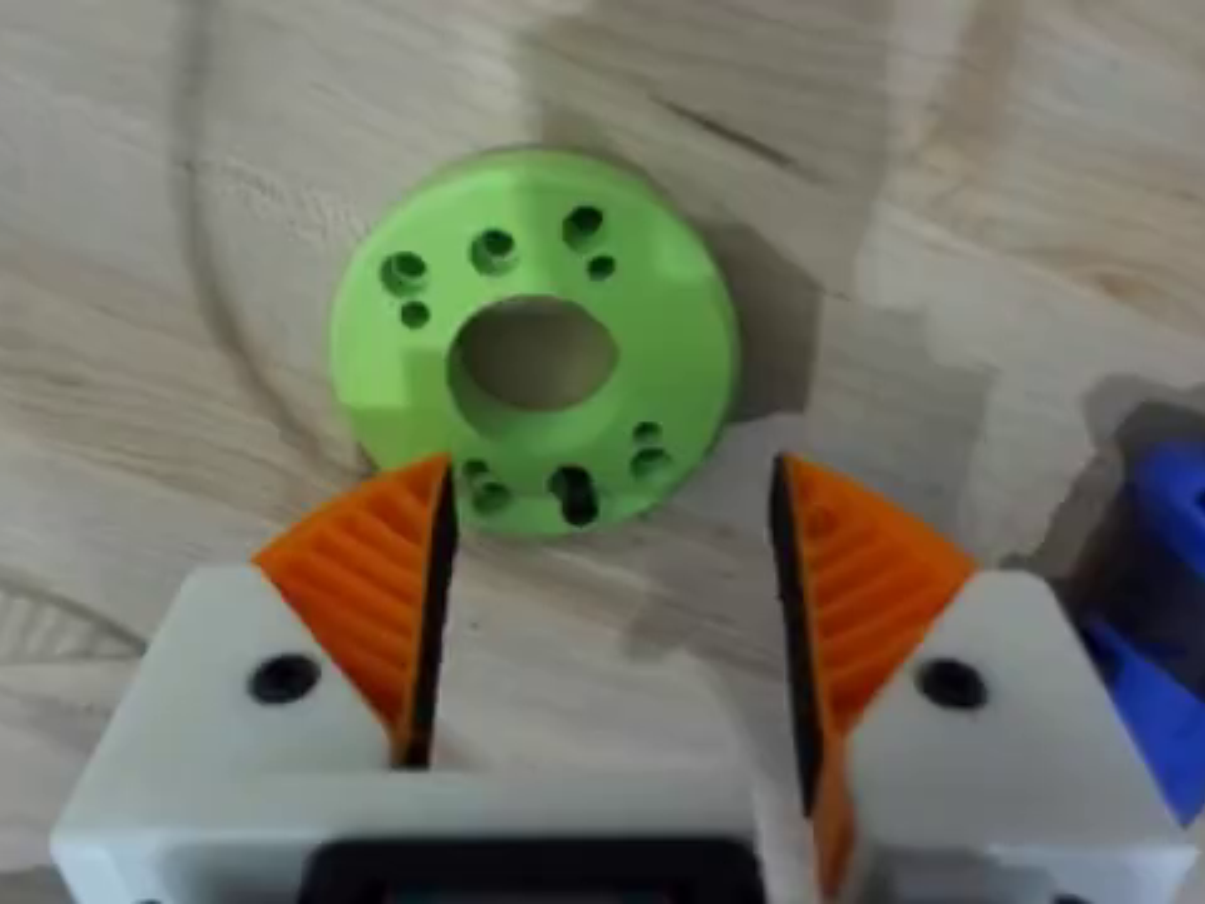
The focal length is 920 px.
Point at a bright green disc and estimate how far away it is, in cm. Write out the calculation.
Pixel: (528, 224)
Edges: (372, 233), (707, 450)
Span in pixels = √((707 - 372)² + (450 - 233)²) = 399 px
True span ≈ 8.5 cm
Distance from the camera = focal length · true span / span in pixels = 920 · 8.5 / 399 = 19.6 cm
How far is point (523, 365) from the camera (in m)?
0.21
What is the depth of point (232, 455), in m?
0.23
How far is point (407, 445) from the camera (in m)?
0.20
